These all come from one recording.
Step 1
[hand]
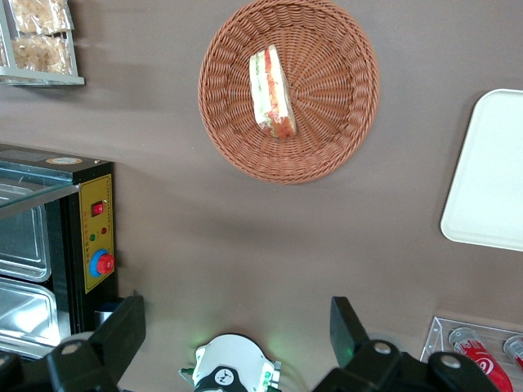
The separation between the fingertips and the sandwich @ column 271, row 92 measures 0.37 m.
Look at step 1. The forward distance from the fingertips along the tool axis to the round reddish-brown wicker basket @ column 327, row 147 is 0.41 m.
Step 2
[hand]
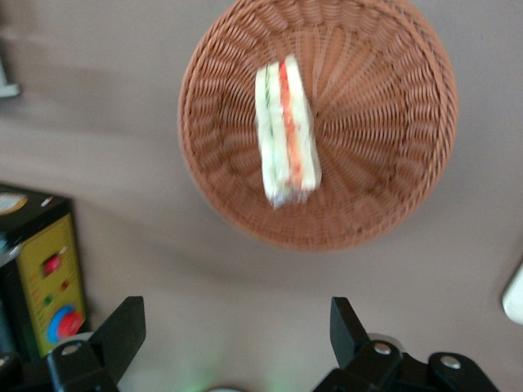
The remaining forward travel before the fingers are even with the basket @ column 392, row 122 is 0.22 m.
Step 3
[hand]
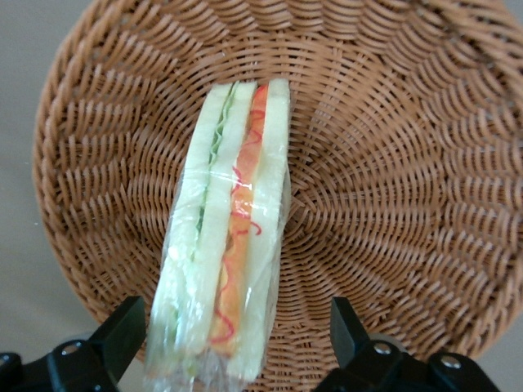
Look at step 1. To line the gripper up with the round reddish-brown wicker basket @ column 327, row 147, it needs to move 0.13 m to the right.
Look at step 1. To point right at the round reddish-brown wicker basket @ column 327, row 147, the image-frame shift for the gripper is up.
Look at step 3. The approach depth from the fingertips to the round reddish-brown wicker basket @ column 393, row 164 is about 0.05 m.
